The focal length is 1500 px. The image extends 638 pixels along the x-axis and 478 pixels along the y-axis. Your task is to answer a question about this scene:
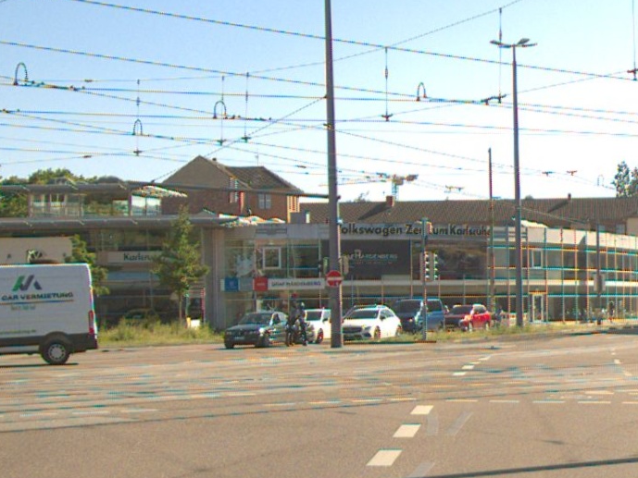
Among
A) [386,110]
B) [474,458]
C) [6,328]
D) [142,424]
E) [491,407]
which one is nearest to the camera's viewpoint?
[474,458]

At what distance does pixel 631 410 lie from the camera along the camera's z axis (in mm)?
21170

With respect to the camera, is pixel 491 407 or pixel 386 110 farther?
pixel 386 110

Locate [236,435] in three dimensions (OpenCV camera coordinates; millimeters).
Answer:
(-979, 2263, 18294)

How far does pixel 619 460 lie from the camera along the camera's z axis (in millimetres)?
15018

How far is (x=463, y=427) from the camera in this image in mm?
18825

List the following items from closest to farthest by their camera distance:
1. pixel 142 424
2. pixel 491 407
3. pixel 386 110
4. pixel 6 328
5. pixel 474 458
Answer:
pixel 474 458
pixel 142 424
pixel 491 407
pixel 386 110
pixel 6 328

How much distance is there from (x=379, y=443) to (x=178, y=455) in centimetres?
247

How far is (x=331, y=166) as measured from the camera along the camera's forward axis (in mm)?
55761

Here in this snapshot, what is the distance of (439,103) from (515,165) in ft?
152

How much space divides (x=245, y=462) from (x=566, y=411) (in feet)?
22.2

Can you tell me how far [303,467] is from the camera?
49.3 ft

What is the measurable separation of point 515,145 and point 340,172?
2235 cm

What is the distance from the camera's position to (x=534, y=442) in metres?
17.1

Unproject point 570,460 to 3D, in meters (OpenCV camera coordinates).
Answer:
(2.57, 2.17, 15.11)

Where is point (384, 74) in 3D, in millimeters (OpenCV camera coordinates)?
(1490, -3522, 33845)

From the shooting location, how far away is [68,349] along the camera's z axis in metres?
43.6

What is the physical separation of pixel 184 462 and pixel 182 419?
4.98 meters

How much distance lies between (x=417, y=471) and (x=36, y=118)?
64.1ft

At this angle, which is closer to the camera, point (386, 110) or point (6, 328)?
point (386, 110)

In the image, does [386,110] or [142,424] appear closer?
[142,424]

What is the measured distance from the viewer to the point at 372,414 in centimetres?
2083

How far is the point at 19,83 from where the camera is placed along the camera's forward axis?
27910 millimetres
